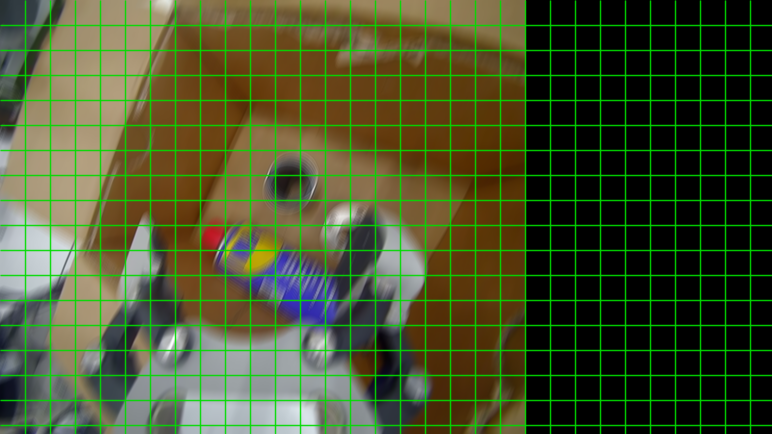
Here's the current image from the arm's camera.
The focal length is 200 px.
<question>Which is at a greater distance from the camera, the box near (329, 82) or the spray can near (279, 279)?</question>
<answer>spray can</answer>
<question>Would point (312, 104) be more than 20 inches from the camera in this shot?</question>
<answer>No.</answer>
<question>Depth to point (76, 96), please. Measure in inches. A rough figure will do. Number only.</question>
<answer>7</answer>
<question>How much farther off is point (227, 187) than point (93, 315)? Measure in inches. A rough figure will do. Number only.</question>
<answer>5</answer>
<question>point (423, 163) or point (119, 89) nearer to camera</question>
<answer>point (119, 89)</answer>
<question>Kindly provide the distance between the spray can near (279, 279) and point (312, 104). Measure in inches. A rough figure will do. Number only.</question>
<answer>7</answer>
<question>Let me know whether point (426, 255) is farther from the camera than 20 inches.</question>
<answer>No.</answer>
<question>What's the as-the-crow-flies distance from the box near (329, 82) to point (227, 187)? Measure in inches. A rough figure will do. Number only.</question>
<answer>8</answer>
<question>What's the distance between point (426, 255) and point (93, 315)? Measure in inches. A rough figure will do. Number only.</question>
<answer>13</answer>
